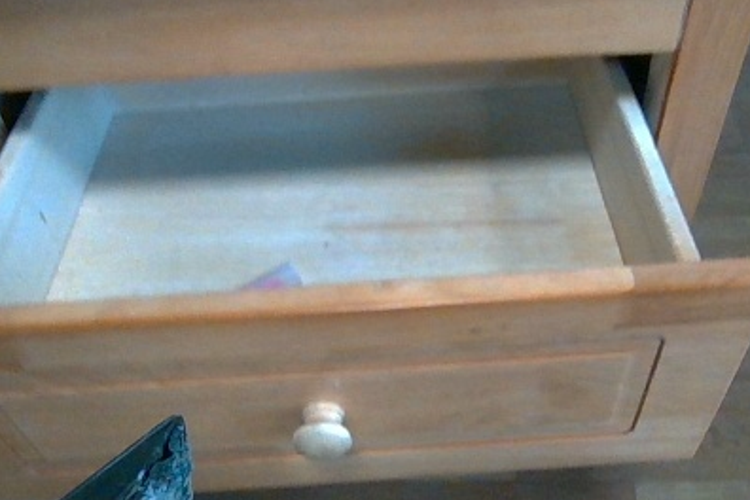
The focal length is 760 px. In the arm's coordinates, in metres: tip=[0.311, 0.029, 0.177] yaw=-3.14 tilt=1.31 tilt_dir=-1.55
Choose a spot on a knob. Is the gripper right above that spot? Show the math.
Knob: at (322, 430)
Where the gripper would land: below the image
Error right in the image ≈ -0.061 m
Error up in the image ≈ 0.120 m
Image right, in the arm's axes = (cos(yaw), sin(yaw)) = (cos(-3.14), sin(-3.14)) = (-1.000, -0.002)
Image up, in the arm's axes = (-sin(yaw), cos(yaw)) = (0.002, -1.000)
Move = error right · image right + error up · image up = -0.061 · (-1.000, -0.002) + 0.120 · (0.002, -1.000) = (0.061, -0.120) m
Target = tip + move = (0.311, 0.029) + (0.061, -0.120) = (0.372, -0.091) m
Length of the move = √(0.061² + (-0.120)²) = 0.135 m
Lined up (within 0.02 m)? 0.135 ≥ 0.02, so no
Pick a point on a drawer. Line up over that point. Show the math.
Drawer: at (25, 211)
Where the gripper would land: below the image
Error right in the image ≈ -0.234 m
Error up in the image ≈ 0.248 m
Image right, in the arm's axes = (cos(yaw), sin(yaw)) = (cos(-3.14), sin(-3.14)) = (-1.000, -0.002)
Image up, in the arm's axes = (-sin(yaw), cos(yaw)) = (0.002, -1.000)
Move = error right · image right + error up · image up = -0.234 · (-1.000, -0.002) + 0.248 · (0.002, -1.000) = (0.234, -0.248) m
Target = tip + move = (0.311, 0.029) + (0.234, -0.248) = (0.545, -0.219) m
Length of the move = √(0.234² + (-0.248)²) = 0.341 m
Lined up to begin with (within 0.02 m)? 0.341 ≥ 0.02, so no
